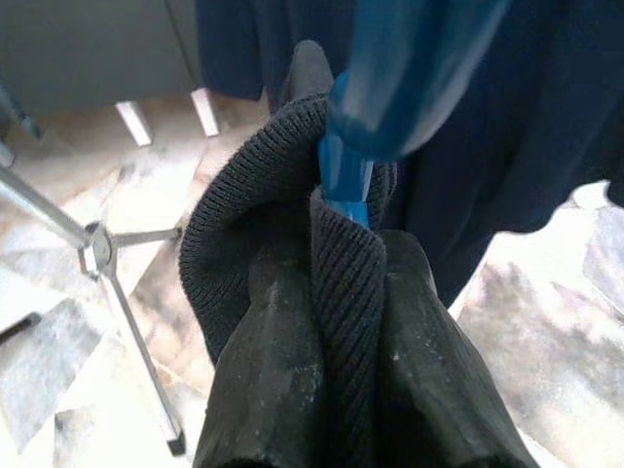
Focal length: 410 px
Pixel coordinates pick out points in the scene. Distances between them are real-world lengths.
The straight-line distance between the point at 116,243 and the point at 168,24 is 418 millimetres.
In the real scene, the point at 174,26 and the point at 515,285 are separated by 807 millimetres, point to point.
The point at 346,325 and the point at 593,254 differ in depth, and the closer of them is the point at 346,325.
